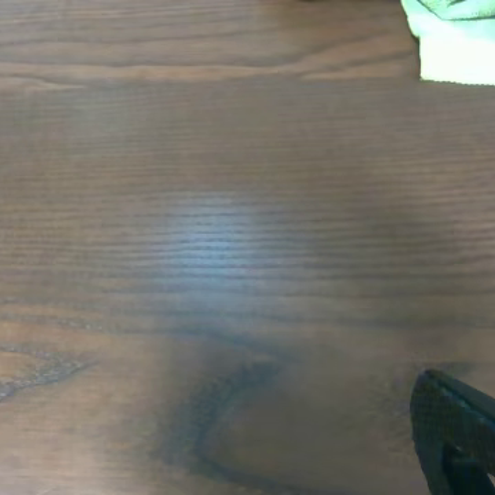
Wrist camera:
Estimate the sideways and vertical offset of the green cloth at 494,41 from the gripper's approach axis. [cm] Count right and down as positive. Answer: 18.6, -7.2
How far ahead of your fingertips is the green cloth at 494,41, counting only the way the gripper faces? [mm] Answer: 225
